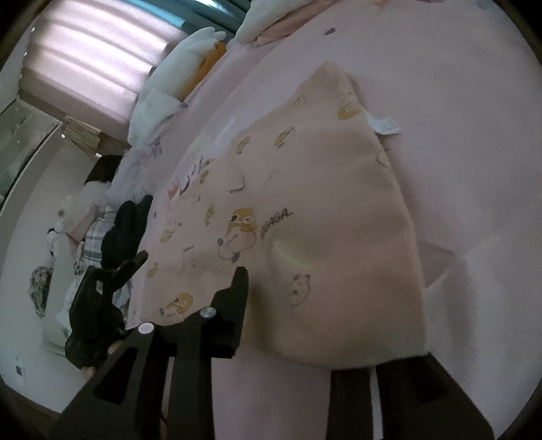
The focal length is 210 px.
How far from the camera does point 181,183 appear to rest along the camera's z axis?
18.12 inches

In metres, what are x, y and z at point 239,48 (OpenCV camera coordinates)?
(-0.086, -0.461, 0.405)

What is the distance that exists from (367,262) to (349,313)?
0.020 meters

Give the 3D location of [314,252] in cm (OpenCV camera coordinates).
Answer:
(1.9, 1.4, 9.3)

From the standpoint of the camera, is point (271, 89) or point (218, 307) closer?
point (218, 307)

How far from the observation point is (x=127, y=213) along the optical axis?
624mm

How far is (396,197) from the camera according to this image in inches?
2.88

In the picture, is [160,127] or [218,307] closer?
[218,307]

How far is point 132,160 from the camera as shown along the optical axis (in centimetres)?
85.7

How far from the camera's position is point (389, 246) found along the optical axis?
0.069 meters

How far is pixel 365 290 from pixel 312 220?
4.3cm

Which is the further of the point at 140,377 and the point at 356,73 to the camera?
the point at 356,73

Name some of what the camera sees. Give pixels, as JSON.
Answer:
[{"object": "white label", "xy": [383, 125]}]

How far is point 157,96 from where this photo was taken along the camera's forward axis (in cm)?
52.4

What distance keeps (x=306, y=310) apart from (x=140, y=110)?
797mm

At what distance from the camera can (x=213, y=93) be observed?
449 mm

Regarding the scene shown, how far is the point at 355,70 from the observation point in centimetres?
17.3

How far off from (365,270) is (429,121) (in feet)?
0.417
